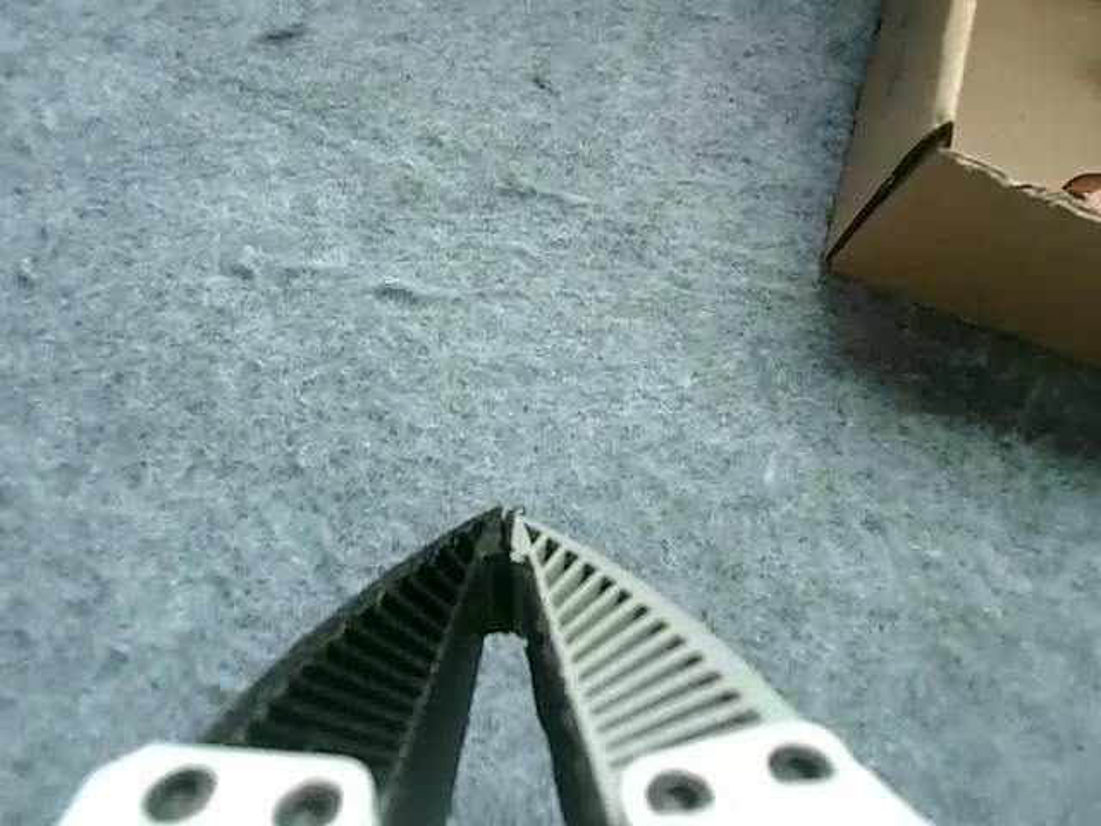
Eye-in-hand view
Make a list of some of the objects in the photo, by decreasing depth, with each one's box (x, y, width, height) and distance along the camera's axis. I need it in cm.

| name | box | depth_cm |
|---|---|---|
| brown cardboard box | [827, 0, 274, 367] | 21.8 |
| small orange-brown object | [1063, 172, 38, 36] | 19.5 |

